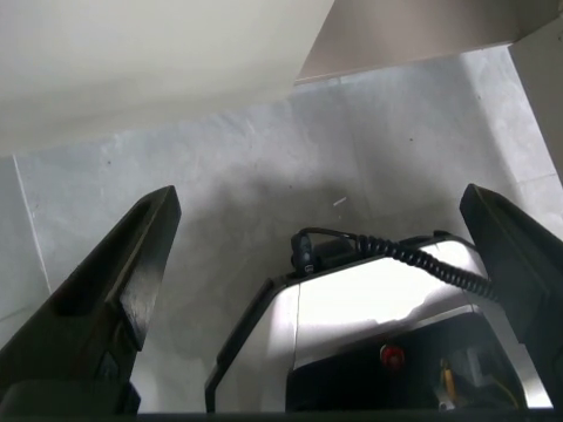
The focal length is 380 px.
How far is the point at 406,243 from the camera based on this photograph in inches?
18.31

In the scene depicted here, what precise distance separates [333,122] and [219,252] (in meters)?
0.297

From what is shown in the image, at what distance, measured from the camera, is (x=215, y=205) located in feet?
2.102

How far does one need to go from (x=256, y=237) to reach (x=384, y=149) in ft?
0.912

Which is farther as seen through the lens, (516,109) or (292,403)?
(516,109)

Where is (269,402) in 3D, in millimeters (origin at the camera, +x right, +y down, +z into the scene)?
(-14, 219, 433)

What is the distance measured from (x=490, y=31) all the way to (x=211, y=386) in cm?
65.0

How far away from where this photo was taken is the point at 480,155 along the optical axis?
0.719 meters

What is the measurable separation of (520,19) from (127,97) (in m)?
0.584

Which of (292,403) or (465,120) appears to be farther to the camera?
(465,120)

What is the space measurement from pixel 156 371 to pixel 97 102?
1.512 feet

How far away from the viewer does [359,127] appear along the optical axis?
67.3 centimetres

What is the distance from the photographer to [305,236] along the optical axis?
1.521ft

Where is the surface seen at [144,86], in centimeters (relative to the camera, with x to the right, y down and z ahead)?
(-13.7, -12.5, 38.7)

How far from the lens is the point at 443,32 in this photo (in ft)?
1.875

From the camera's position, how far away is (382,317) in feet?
1.451

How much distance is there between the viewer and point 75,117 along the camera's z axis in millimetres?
425

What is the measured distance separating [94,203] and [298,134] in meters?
0.347

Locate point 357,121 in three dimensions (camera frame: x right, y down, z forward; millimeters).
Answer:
(133, -158, 672)

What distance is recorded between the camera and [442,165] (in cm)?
70.8

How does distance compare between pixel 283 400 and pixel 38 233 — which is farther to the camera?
pixel 38 233
